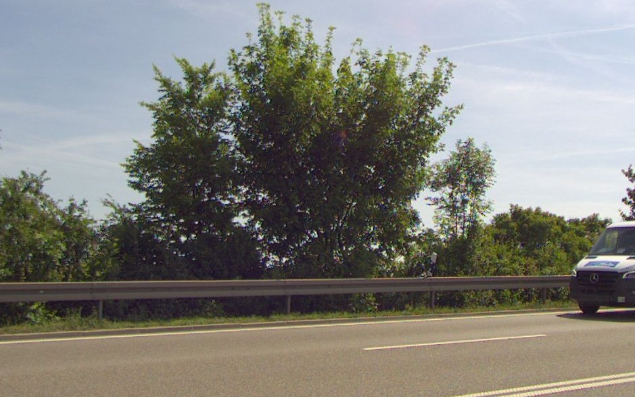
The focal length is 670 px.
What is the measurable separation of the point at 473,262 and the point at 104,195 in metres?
10.8

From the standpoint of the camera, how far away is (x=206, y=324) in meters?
11.9

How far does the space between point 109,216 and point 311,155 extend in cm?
550

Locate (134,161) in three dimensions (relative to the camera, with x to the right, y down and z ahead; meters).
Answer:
(-4.85, -0.95, 17.36)

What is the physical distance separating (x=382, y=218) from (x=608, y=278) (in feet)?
19.2

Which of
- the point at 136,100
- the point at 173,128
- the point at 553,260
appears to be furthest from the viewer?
the point at 553,260

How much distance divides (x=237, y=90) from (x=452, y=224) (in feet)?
24.9

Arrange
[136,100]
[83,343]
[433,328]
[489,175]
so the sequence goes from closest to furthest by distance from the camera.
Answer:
[83,343], [433,328], [136,100], [489,175]

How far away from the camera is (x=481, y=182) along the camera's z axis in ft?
68.4

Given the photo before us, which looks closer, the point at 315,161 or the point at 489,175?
the point at 315,161

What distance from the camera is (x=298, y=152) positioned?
1753 centimetres

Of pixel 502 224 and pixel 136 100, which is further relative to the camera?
pixel 502 224

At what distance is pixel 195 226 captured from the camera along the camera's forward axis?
17151 mm

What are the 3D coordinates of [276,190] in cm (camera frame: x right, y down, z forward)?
(-105, -19, 1699)

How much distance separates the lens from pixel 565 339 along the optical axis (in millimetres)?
10815

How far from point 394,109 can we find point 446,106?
1682mm

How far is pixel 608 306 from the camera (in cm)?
1753

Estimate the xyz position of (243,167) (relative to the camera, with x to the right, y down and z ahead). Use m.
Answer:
(-1.88, -0.74, 16.67)

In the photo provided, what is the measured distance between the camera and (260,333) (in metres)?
10.9

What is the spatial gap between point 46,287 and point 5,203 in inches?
136

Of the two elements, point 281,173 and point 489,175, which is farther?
point 489,175

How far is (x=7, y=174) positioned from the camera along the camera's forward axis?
46.9 feet

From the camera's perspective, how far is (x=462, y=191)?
2082cm
